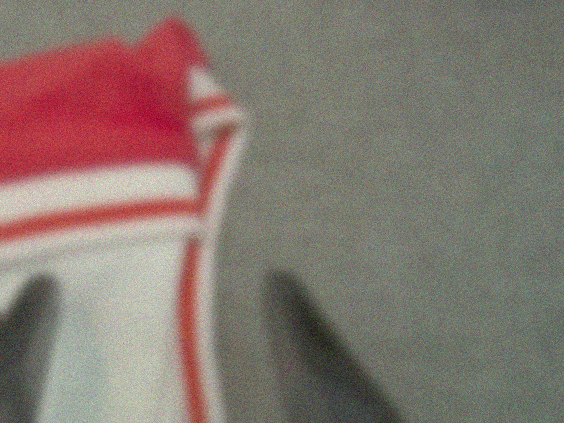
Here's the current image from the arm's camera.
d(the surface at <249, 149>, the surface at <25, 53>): 7 centimetres.
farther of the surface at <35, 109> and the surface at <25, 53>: The surface at <25, 53>.
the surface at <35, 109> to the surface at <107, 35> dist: 5 centimetres.
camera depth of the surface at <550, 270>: 13 centimetres.
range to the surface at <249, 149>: 14 centimetres.
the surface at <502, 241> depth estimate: 13 centimetres.
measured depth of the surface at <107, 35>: 15 centimetres.
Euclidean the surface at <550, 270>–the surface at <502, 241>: 1 centimetre.
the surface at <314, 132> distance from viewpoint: 14 centimetres.
